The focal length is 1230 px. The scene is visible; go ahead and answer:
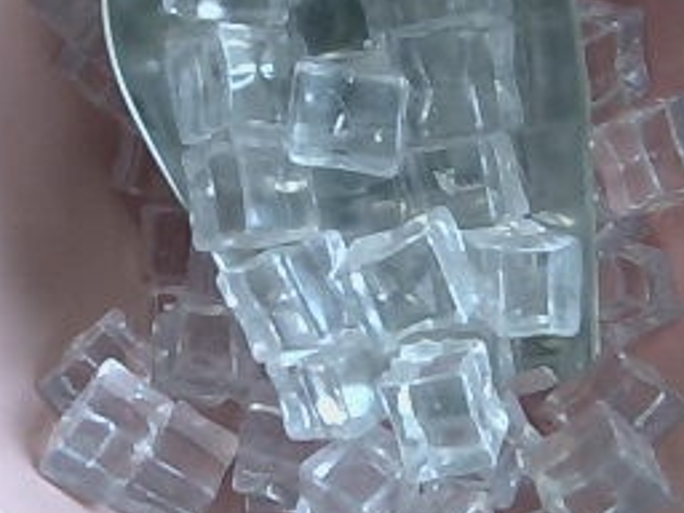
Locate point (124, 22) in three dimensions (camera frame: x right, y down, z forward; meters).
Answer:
(-0.047, -0.050, 0.267)

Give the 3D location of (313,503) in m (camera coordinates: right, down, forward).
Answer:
(-0.006, 0.057, 0.283)

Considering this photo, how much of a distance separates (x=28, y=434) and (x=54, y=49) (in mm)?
94

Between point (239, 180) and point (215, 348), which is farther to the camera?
point (215, 348)

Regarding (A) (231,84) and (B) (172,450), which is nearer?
(A) (231,84)

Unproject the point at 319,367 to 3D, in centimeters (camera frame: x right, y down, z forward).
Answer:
(-0.5, 2.5, 27.2)

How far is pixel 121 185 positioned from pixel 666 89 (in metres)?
0.145

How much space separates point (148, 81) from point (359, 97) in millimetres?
47

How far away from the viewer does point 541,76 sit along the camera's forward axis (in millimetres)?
266

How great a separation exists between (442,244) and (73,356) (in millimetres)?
104

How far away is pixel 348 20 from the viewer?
10.82 inches

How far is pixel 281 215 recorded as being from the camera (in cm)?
27.1

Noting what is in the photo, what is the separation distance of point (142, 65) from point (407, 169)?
0.204 ft

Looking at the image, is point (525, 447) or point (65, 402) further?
point (65, 402)

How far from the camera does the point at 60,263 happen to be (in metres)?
0.324

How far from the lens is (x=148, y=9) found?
0.270 m

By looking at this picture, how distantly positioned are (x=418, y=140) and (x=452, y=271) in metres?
0.031

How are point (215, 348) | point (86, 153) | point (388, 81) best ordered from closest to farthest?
point (388, 81) → point (215, 348) → point (86, 153)

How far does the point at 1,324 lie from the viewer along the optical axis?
299 millimetres

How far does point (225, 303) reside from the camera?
0.302m

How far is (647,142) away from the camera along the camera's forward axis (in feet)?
0.991

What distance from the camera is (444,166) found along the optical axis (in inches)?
10.65

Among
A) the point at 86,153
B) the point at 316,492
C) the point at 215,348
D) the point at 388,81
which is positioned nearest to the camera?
the point at 388,81
